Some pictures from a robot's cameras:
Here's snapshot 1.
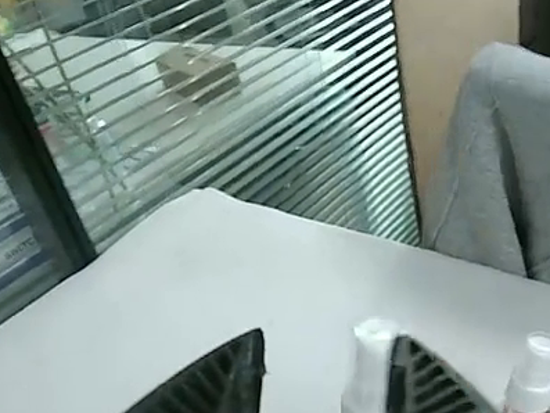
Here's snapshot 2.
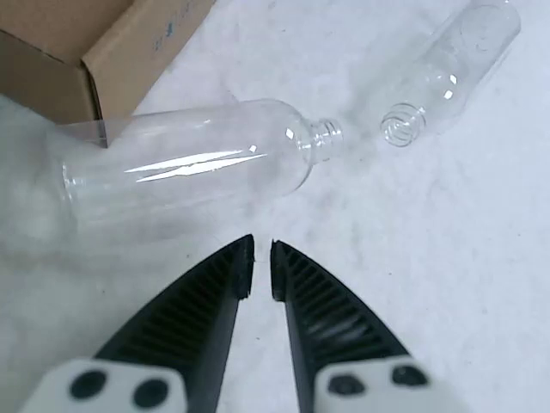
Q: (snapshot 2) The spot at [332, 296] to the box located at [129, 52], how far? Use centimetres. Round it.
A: 11 cm.
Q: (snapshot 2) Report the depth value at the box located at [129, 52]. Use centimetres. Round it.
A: 14 cm.
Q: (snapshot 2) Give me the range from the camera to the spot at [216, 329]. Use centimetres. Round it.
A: 10 cm.
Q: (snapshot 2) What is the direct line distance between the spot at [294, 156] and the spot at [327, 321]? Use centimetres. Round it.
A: 12 cm.
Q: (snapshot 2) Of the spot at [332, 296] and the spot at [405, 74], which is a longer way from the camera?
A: The spot at [405, 74].
